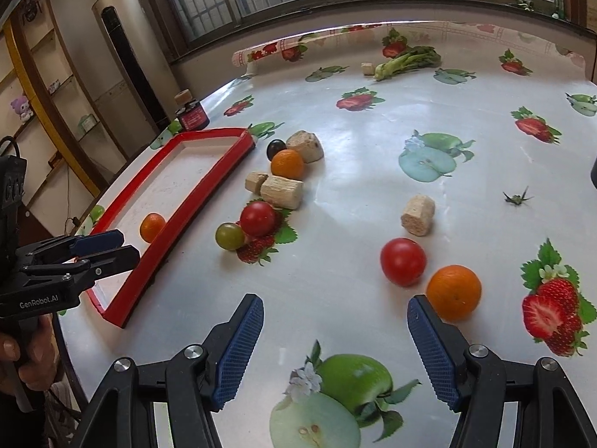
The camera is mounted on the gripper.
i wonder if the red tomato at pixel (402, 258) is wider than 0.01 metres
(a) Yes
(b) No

a

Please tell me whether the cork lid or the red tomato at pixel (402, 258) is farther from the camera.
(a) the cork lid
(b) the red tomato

a

